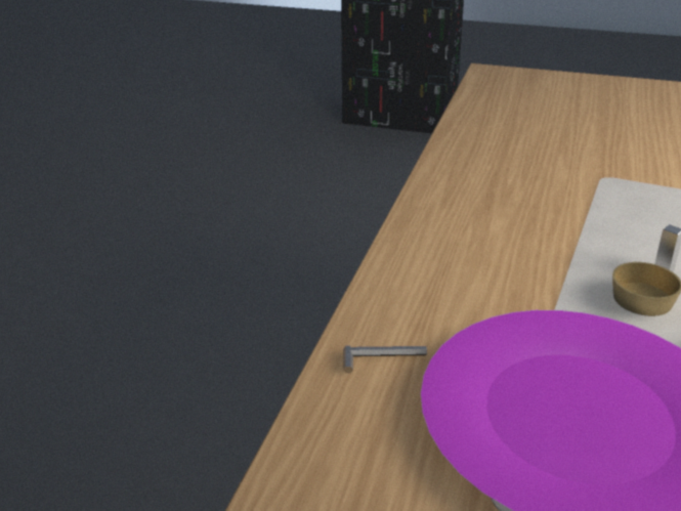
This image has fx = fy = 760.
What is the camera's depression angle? approx. 32°
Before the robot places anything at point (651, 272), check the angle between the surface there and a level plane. approx. 80°
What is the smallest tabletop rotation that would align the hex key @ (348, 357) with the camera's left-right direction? approx. 0°
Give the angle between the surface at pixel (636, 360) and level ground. approx. 16°
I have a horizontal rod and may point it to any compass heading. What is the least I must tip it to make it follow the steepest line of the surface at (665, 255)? approx. 90°
